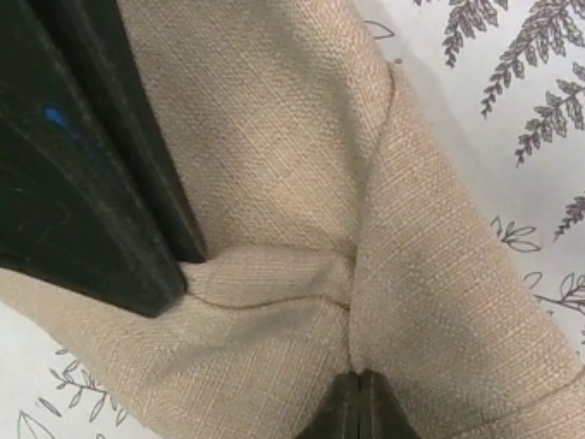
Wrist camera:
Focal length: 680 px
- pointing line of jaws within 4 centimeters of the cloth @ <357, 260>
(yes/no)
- yes
